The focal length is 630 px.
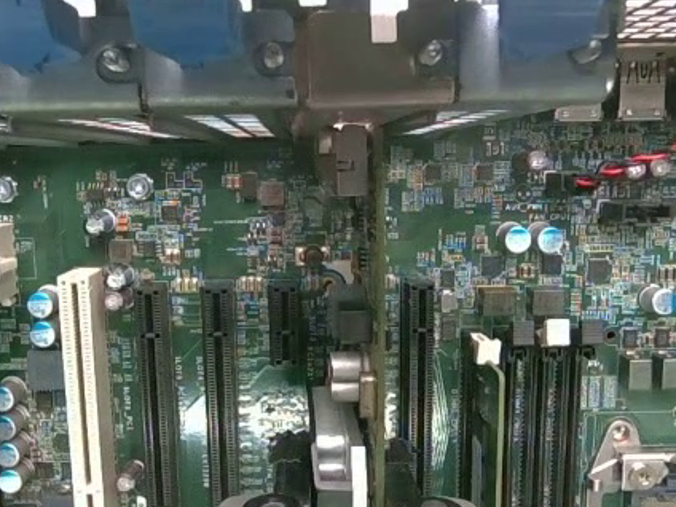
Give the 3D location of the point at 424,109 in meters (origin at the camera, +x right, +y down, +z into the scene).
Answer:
(0.012, -0.021, 0.090)

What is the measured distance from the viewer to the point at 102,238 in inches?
7.48

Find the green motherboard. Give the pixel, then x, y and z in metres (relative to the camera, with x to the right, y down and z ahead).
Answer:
(230, 212), at (-0.033, -0.012, 0.191)

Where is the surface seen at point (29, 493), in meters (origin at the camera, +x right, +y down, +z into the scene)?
(-0.101, 0.078, 0.198)

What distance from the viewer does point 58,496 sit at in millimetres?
198

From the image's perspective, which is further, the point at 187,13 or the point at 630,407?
the point at 630,407

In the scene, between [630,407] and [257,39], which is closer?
[257,39]

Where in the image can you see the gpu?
[348, 418]

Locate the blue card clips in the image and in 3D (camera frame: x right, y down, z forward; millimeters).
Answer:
(182, 19), at (-17, -25, 67)

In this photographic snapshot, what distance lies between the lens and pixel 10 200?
0.608ft

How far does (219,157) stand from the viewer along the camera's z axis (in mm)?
189

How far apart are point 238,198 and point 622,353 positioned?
13.1 centimetres

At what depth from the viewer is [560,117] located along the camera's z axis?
0.18 m

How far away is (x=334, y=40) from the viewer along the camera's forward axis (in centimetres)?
8.1

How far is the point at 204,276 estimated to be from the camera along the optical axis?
0.635ft

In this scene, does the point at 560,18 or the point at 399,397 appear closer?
the point at 560,18

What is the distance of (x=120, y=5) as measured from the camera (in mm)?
76

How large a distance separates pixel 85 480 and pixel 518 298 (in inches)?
5.71

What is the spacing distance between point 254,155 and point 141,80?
10.9 cm

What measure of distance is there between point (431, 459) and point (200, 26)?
170 mm
